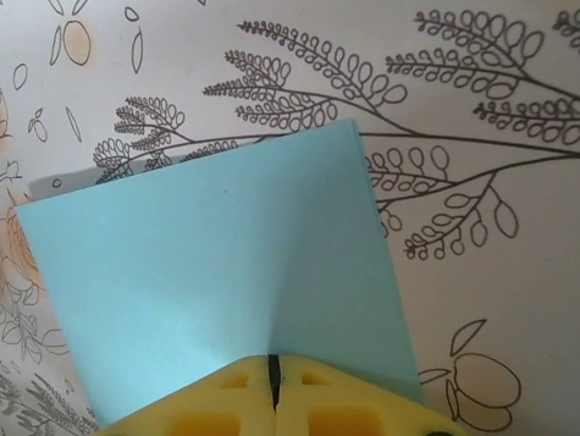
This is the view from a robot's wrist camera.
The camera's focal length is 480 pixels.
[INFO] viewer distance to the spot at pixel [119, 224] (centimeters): 10.5
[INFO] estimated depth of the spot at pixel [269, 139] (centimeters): 7.9
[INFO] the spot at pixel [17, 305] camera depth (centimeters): 15.1
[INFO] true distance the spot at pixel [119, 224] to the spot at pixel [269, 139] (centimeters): 4.6
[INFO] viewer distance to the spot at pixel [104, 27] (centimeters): 9.1
